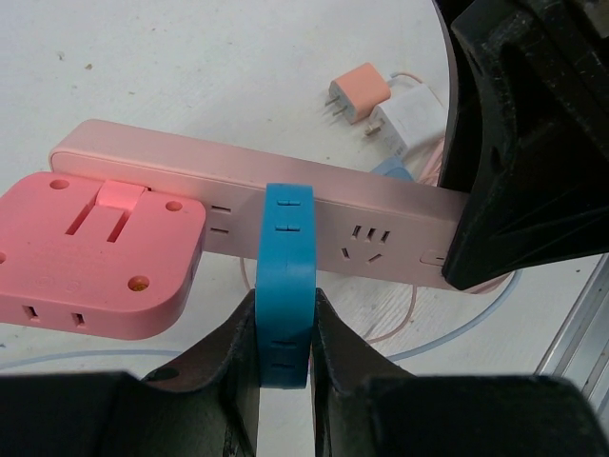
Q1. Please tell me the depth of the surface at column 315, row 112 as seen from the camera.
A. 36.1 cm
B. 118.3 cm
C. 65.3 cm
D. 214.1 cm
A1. A

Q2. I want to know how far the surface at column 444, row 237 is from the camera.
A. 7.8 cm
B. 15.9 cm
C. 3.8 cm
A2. B

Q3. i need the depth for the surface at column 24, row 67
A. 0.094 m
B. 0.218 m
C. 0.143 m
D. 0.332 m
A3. D

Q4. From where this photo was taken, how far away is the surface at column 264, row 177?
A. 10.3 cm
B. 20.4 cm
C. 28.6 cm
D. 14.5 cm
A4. D

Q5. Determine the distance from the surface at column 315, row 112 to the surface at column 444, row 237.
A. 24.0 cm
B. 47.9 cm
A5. A

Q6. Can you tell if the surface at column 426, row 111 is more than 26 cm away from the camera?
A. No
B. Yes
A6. B

